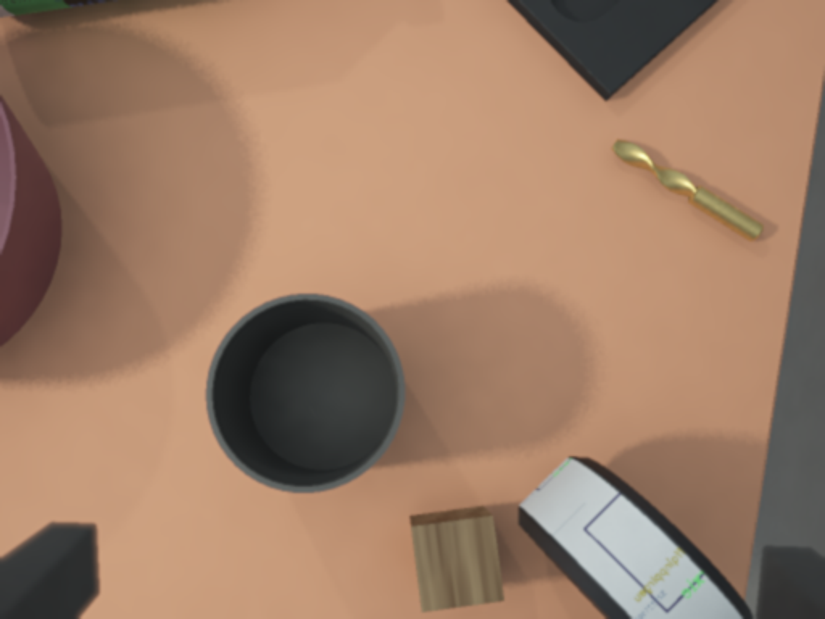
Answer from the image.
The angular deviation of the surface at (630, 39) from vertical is 90°.
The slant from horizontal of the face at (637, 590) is 12°.
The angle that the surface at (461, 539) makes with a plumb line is 90°.
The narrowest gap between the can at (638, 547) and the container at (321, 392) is 2 inches.
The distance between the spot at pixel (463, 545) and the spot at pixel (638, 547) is 3 inches.
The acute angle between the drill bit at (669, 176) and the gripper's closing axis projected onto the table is 32°.
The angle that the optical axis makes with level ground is 82°.
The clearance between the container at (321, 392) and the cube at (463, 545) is 1 inch.
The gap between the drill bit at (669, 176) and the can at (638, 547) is 5 inches.
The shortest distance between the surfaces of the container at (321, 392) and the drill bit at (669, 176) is 5 inches.
